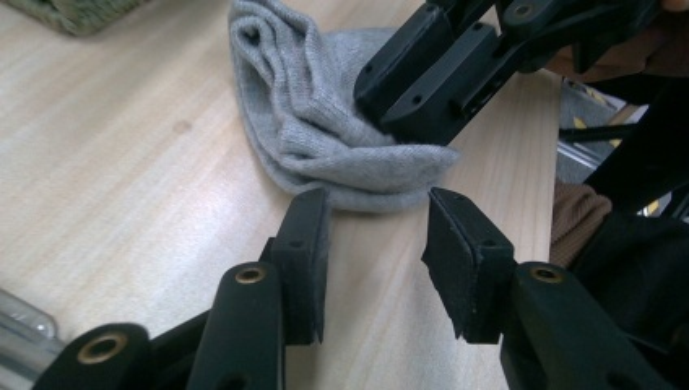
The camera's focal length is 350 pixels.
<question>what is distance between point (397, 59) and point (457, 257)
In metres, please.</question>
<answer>0.067 metres</answer>
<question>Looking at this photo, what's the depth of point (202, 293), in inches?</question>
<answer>4.1 inches</answer>
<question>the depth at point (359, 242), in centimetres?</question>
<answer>12.5 centimetres</answer>
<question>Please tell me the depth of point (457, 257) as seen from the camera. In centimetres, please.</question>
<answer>7.6 centimetres</answer>
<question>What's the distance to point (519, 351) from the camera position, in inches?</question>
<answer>2.5 inches</answer>
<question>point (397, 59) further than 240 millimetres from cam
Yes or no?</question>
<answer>no</answer>
